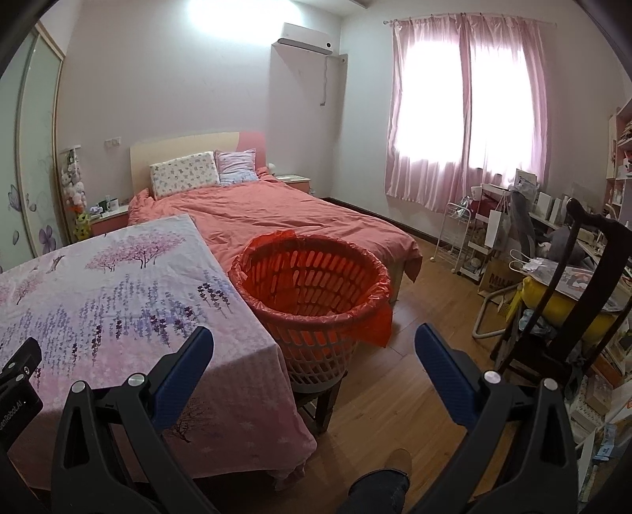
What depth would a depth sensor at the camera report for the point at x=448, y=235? That's 7.3 feet.
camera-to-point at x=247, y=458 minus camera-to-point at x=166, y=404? About 0.7 feet.
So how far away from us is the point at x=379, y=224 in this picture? 4.6 feet or so.
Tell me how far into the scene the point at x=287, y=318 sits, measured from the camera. About 1.0 feet.
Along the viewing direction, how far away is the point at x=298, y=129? Approximately 9.2 feet.
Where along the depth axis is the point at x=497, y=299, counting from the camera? Around 4.8 feet.
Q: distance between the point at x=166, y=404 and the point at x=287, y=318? approx 0.8 feet
